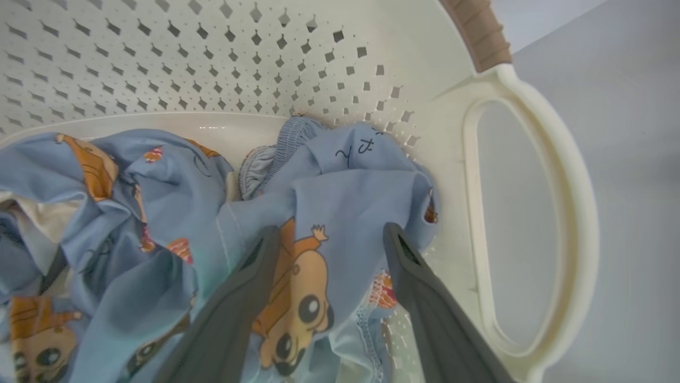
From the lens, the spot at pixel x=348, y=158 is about 5 inches away.
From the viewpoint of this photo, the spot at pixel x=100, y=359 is 4 inches away.
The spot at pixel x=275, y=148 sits 7 inches from the camera.
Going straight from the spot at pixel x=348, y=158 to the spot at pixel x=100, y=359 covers 5 inches.
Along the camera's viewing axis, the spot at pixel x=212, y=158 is 6 inches out.
